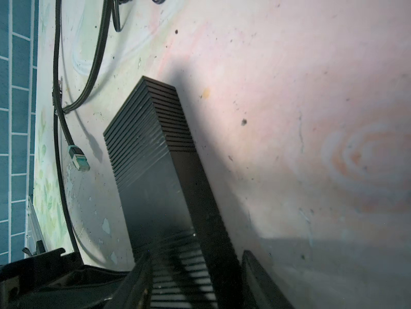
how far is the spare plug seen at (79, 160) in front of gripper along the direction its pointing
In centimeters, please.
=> 12.3cm
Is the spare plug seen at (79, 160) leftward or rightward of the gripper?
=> left
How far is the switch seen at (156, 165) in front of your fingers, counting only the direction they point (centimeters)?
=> 2.9cm
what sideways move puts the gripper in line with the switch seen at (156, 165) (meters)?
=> left 0.021m
